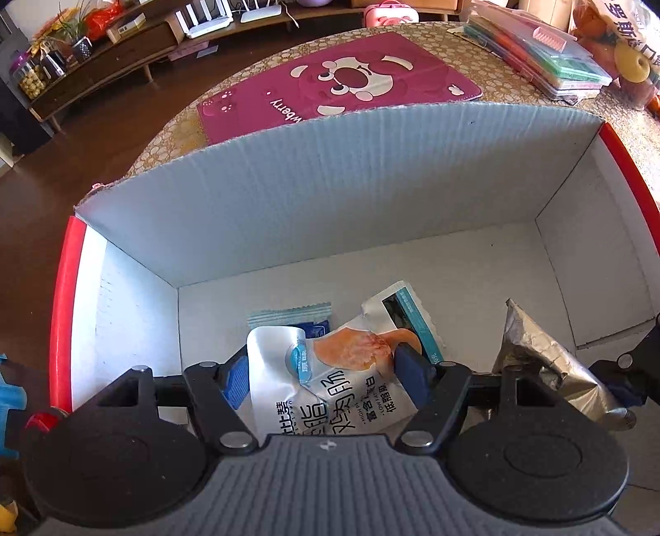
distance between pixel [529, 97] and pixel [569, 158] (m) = 0.208
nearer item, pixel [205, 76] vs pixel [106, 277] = pixel [106, 277]
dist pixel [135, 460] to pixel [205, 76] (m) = 1.593
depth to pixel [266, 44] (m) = 1.198
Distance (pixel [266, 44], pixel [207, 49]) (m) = 0.378
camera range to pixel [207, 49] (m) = 1.275
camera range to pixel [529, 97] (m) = 0.254
